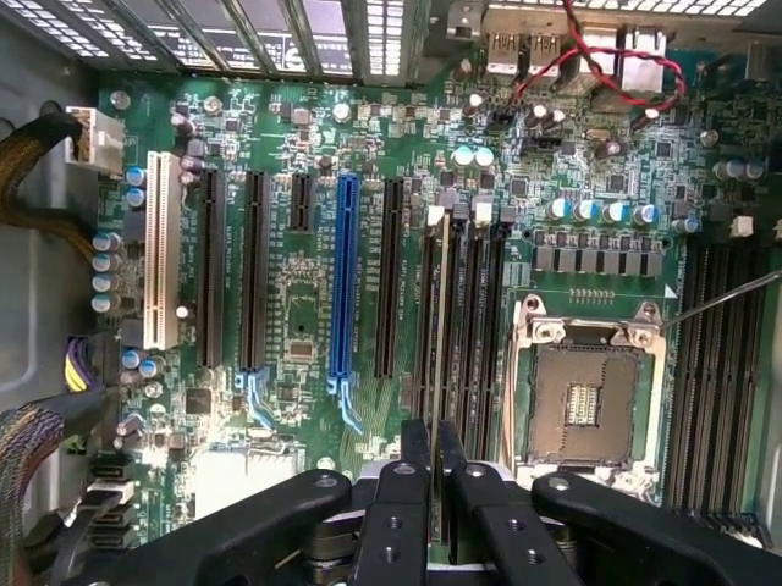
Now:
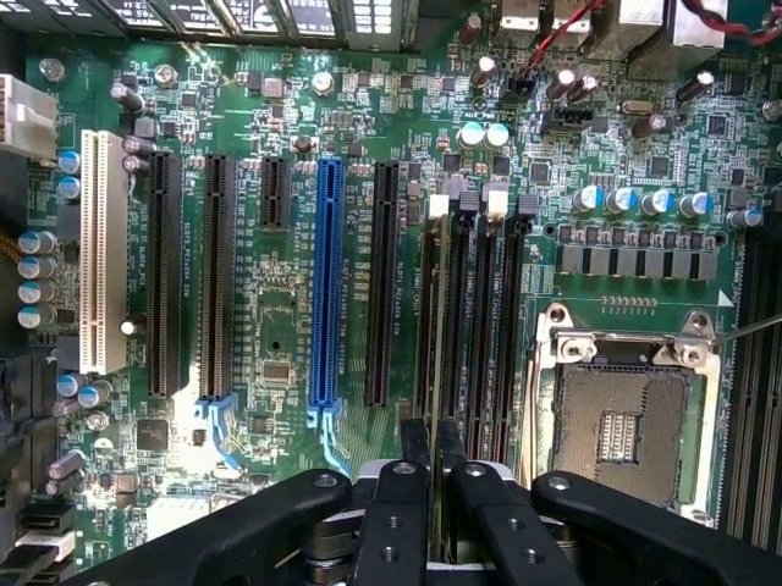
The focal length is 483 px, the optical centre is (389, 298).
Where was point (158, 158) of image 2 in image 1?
[208, 173]
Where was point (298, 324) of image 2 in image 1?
[320, 310]
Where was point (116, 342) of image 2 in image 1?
[171, 324]
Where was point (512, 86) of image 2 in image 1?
[496, 118]
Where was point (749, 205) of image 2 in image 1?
[690, 215]
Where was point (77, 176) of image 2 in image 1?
[142, 188]
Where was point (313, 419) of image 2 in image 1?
[333, 387]
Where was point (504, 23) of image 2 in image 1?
[489, 68]
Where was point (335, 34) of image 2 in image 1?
[352, 73]
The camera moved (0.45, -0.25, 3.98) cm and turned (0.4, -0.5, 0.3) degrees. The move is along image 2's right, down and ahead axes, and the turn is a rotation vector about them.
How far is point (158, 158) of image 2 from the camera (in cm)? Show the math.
Same point in image 1: (208, 173)
Lens distortion: small
With the camera's turn undone = (208, 173) rotated by (-0.4, 0.5, -0.3) degrees = (212, 178)
Shift in x = 212 - 158 = 54 px
Pixels from centre = 212 - 389 = -177 px
Depth = (focal length * move right - pixels from centre * move ahead) / shift = (483 * 0.45 - (-177) * 3.98) / 54 = (217.35 - (-704.46)) / 54 = 921.81 / 54 = 17.1 cm
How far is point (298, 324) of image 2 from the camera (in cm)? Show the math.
Same point in image 1: (320, 310)
Lens distortion: small
With the camera's turn undone = (320, 310) rotated by (-0.4, 0.5, -0.3) degrees = (324, 314)
Shift in x = 324 - 298 = 26 px
Pixels from centre = 324 - 389 = -65 px
Depth = (focal length * move right - pixels from centre * move ahead) / shift = (483 * 0.45 - (-65) * 3.98) / 26 = (217.35 - (-258.7)) / 26 = 476.05 / 26 = 18.3 cm
